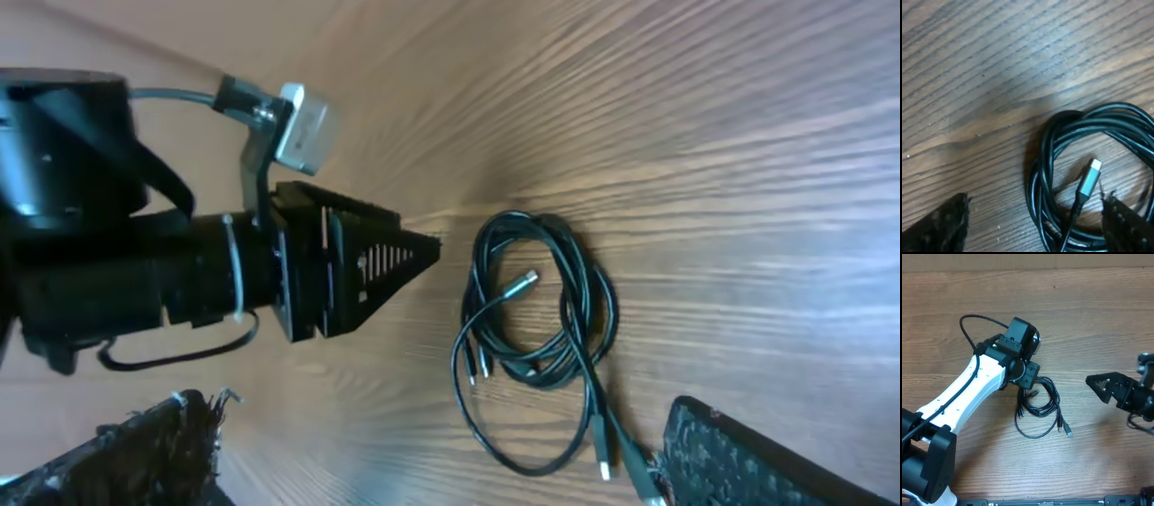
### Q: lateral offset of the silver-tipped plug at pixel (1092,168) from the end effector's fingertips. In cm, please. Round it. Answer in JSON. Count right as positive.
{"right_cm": 4}

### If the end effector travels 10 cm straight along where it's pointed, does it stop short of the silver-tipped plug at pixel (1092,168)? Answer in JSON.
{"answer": false}

